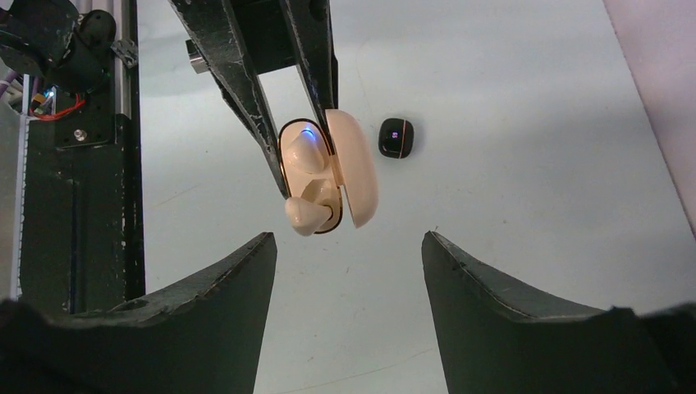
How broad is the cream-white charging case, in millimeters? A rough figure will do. 39 mm
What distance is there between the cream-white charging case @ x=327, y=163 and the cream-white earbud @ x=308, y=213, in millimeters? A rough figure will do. 24 mm
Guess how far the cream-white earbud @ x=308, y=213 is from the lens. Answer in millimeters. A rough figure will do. 150 mm
